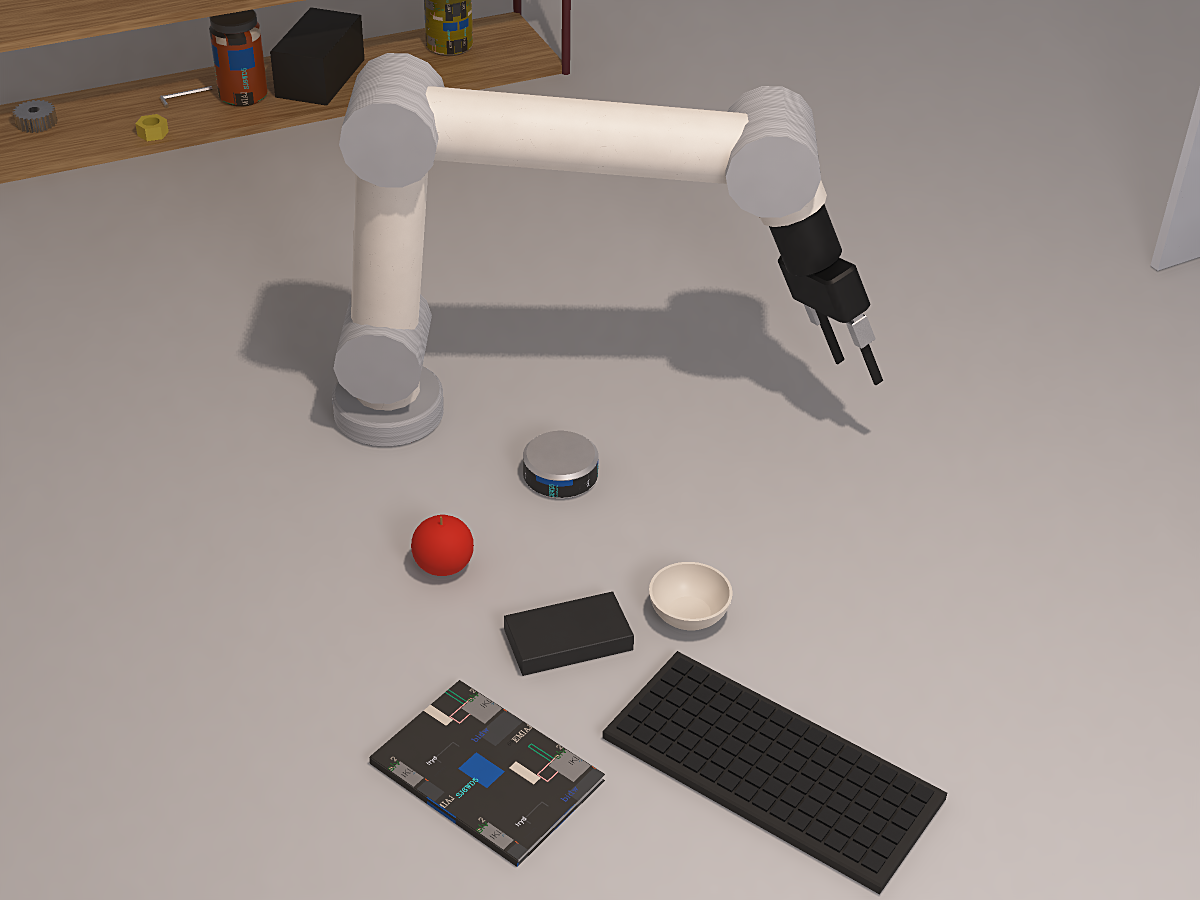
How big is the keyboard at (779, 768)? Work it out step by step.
Actual size ≈ 30.0 cm
Endpoints: (641, 690), (914, 844)
Size in pixels = √((914 - 641)² + (844 - 690)²) = 313 px
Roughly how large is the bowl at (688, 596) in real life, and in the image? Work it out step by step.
Actual size ≈ 8.4 cm
Endpoints: (650, 596), (731, 596)
Size in pixels = 731 - 650 = 81 px
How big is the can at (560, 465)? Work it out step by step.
Actual size ≈ 8.2 cm
Endpoints: (523, 465), (597, 465)
Size in pixels = 597 - 523 = 74 px
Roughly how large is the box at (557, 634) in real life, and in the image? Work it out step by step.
Actual size ≈ 12.1 cm
Endpoints: (511, 646), (626, 619)
Size in pixels = √((626 - 511)² + (646 - 619)²) = 118 px
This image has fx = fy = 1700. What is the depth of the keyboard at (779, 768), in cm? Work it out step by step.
Distance = focal length · actual size / size in pixels = 1700 · 30.0 / 313 = 162.9 cm
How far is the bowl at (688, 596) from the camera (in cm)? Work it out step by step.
Distance = focal length · actual size / size in pixels = 1700 · 8.4 / 81 = 176.3 cm
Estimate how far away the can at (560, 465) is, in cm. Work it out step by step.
Distance = focal length · actual size / size in pixels = 1700 · 8.2 / 74 = 188.4 cm
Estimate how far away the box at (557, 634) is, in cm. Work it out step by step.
Distance = focal length · actual size / size in pixels = 1700 · 12.1 / 118 = 174.3 cm
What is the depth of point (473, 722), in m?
1.636
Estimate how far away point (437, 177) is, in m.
2.414
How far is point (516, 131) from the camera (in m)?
1.731
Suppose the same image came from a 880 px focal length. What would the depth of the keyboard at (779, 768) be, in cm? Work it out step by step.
Distance = focal length · actual size / size in pixels = 880 · 30.0 / 313 = 84.3 cm
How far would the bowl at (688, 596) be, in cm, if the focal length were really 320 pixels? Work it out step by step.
Distance = focal length · actual size / size in pixels = 320 · 8.4 / 81 = 33.2 cm
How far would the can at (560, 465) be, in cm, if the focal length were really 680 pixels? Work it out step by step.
Distance = focal length · actual size / size in pixels = 680 · 8.2 / 74 = 75.4 cm
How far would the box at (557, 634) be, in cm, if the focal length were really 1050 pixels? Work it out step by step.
Distance = focal length · actual size / size in pixels = 1050 · 12.1 / 118 = 107.7 cm
